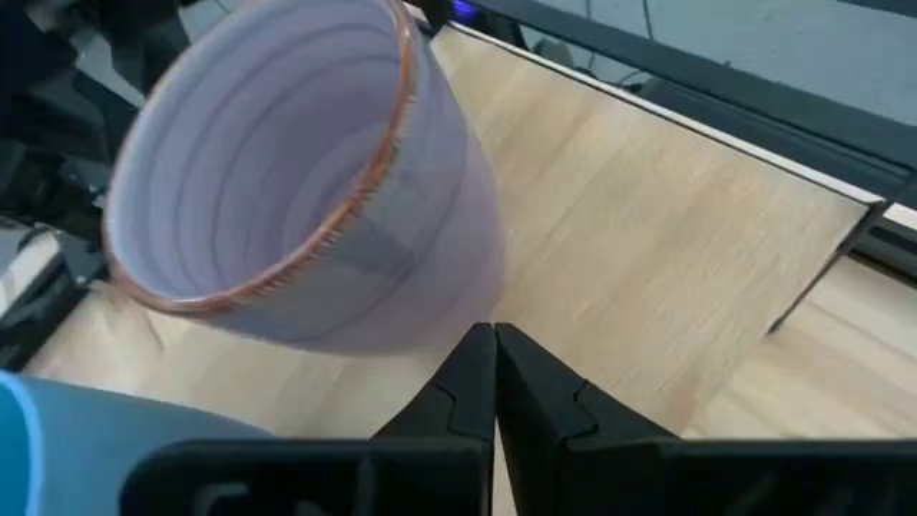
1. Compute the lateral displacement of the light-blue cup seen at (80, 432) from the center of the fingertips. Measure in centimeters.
Left: 9.2 cm.
